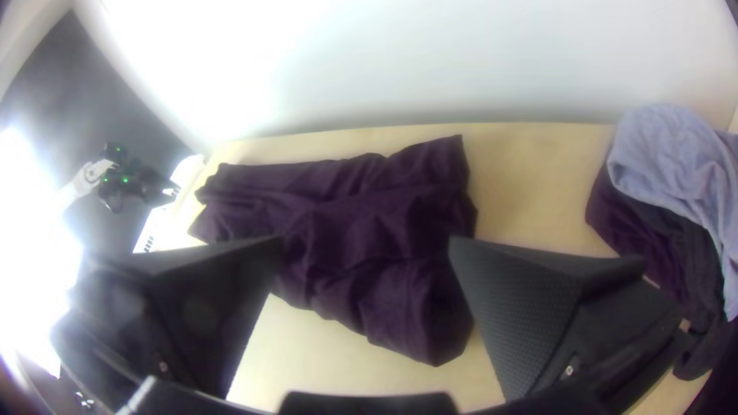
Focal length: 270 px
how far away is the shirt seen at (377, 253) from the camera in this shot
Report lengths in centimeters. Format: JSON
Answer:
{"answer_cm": 26.2}
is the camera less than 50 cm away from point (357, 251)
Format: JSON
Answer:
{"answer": true}
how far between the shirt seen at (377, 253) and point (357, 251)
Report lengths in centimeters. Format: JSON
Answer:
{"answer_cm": 2.3}
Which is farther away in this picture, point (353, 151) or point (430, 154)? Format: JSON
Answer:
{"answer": "point (353, 151)"}
